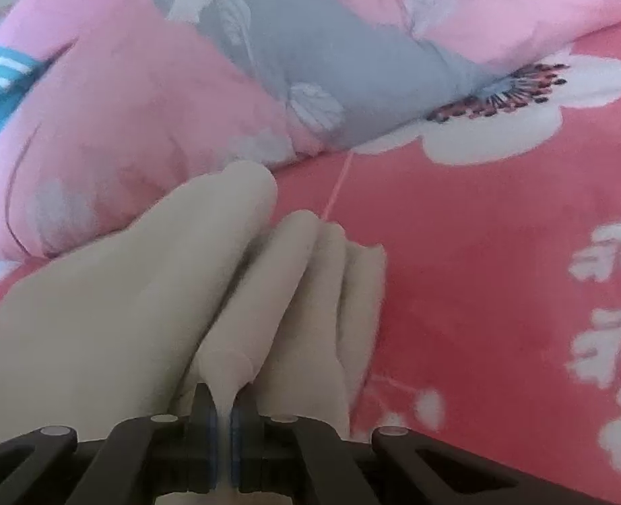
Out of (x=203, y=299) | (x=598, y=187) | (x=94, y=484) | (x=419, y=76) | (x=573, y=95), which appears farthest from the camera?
(x=419, y=76)

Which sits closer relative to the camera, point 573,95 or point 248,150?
point 573,95

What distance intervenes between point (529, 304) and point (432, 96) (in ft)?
0.757

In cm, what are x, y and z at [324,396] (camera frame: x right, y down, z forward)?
(0.5, 4.4, 15.3)

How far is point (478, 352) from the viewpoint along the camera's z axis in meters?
0.185

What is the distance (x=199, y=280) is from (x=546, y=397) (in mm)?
127

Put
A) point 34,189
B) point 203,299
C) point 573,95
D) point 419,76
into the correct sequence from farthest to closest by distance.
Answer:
1. point 34,189
2. point 419,76
3. point 573,95
4. point 203,299

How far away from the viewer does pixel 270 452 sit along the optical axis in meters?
0.091

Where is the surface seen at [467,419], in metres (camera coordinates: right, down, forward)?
(0.056, 0.057, 0.163)

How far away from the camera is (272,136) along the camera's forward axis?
41.4cm

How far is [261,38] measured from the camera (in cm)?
39.8

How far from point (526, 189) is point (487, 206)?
0.025 metres

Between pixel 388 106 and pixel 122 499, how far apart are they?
36.5 cm

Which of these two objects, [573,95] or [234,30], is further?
[234,30]

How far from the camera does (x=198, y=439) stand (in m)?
0.092

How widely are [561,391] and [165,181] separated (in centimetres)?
38.2

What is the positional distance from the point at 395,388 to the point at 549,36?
0.326 metres

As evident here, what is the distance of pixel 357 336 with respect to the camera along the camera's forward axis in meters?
0.194

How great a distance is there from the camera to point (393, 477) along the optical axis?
80 millimetres

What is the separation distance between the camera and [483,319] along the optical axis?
0.197m

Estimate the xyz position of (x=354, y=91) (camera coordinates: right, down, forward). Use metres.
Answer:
(0.037, -0.126, 0.383)

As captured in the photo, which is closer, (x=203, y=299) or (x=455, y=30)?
(x=203, y=299)

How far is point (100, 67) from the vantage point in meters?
0.478
